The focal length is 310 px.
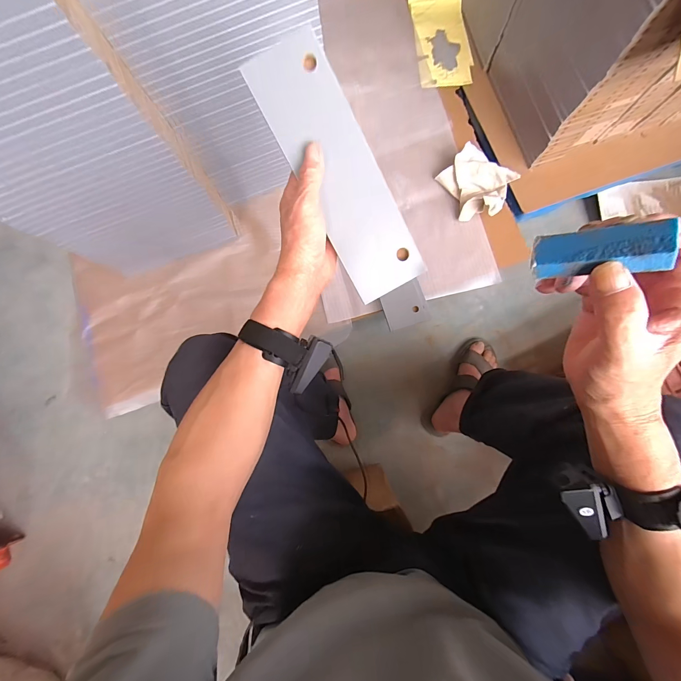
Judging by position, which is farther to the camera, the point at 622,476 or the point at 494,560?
the point at 494,560

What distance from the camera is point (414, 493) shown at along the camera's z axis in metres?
0.777

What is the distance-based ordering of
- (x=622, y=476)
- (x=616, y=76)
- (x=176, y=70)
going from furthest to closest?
(x=616, y=76) > (x=176, y=70) > (x=622, y=476)

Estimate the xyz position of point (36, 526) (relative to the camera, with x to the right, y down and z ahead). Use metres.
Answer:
(-0.791, 0.485, 0.811)

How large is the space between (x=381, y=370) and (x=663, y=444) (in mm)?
613

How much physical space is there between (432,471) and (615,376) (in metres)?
0.653

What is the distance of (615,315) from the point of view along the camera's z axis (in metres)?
0.186

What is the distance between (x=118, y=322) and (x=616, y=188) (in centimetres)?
122.4

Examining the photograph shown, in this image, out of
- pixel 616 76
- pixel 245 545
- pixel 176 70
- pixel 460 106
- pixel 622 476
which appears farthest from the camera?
pixel 460 106

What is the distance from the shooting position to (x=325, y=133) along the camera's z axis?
12.78 inches

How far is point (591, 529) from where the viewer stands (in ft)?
0.918

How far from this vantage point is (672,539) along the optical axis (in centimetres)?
24.7

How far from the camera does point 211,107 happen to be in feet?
1.616

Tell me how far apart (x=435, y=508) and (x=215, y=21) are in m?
0.999

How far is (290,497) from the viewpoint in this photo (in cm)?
37.9

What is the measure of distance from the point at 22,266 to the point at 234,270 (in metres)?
0.679

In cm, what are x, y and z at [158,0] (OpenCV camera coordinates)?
(-22.0, -41.0, 37.6)

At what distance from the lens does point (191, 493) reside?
0.258 m

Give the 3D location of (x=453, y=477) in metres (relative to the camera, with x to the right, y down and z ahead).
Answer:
(0.282, 0.340, 0.774)

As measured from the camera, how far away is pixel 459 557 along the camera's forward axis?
425 millimetres

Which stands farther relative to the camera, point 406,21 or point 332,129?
point 406,21

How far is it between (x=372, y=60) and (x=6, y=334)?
3.882 feet

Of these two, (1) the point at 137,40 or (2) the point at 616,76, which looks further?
(2) the point at 616,76
